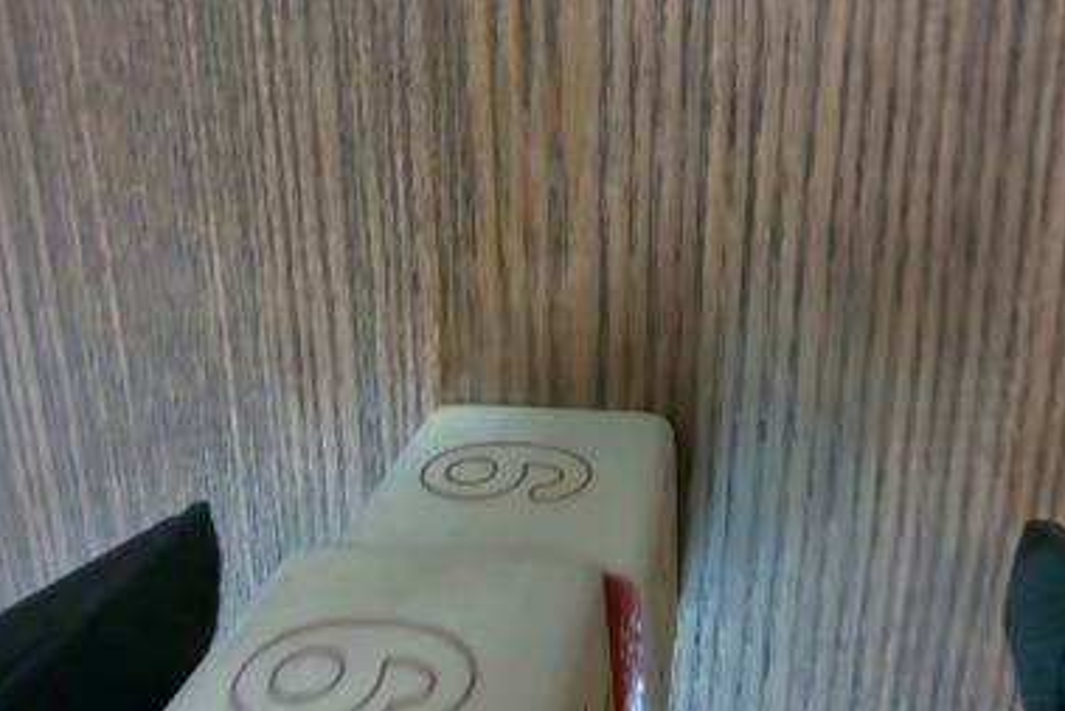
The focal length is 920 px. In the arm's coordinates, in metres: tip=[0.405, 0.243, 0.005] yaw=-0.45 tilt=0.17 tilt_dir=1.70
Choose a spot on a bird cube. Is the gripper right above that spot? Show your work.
Bird cube: pixel (518, 481)
Where the gripper would land: (610, 565)
Gap right in the image ≈ -0.009 m
Gap up in the image ≈ 0.010 m
Image right, in the arm's axes = (cos(yaw), sin(yaw)) = (cos(-0.45), sin(-0.45)) = (0.900, -0.435)
Image up, in the arm's axes = (-sin(yaw), cos(yaw)) = (0.435, 0.900)
Move = gap right * image right + gap up * image up = -0.009 * (0.900, -0.435) + 0.010 * (0.435, 0.900) = (-0.004, 0.013) m
Target = tip + move = (0.405, 0.243) + (-0.004, 0.013) = (0.401, 0.256) m
Length of the move = sqrt((-0.004)^2 + 0.013^2) = 0.014 m
Lined up (within 0.02 m)? 0.014 < 0.02, so yes
